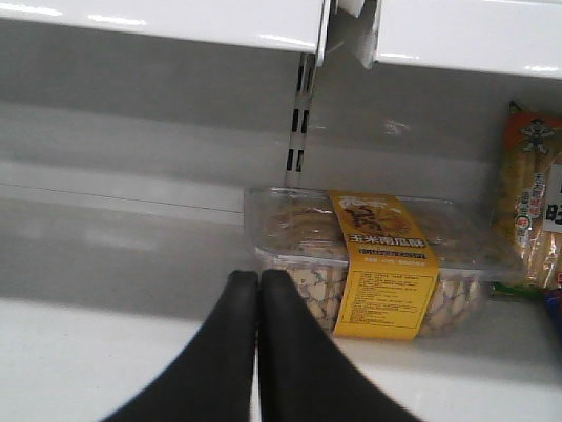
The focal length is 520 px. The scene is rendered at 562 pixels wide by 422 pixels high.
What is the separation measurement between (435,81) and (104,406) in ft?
1.492

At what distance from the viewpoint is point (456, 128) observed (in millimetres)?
594

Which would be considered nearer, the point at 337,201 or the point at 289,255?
the point at 289,255

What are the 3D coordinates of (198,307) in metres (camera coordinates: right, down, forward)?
(-0.080, 0.092, 0.499)

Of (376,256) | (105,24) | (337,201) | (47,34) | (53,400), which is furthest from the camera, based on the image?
(47,34)

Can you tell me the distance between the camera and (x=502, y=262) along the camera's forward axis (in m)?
0.453

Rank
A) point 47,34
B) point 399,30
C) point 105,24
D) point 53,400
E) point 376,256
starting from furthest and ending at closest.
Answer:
point 47,34
point 376,256
point 53,400
point 105,24
point 399,30

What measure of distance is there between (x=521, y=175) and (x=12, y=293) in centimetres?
52.2

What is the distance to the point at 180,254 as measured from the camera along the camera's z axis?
1.921ft

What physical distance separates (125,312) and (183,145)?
22.4 cm

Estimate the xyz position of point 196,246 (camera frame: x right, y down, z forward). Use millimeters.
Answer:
(-99, 41, 607)

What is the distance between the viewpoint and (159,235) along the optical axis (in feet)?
2.031

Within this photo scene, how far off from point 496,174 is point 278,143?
0.253m

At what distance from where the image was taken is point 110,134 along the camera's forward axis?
0.619 meters

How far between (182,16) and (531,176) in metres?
0.450

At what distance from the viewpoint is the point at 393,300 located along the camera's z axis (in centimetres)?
44.5

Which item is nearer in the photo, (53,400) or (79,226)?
(53,400)

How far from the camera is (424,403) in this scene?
0.417 meters

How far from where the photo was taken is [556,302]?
1.756ft

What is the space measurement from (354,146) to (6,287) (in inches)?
15.60

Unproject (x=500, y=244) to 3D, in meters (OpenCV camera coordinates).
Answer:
(0.201, 0.030, 0.489)

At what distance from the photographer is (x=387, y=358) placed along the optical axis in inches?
18.09

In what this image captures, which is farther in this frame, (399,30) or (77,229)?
(77,229)
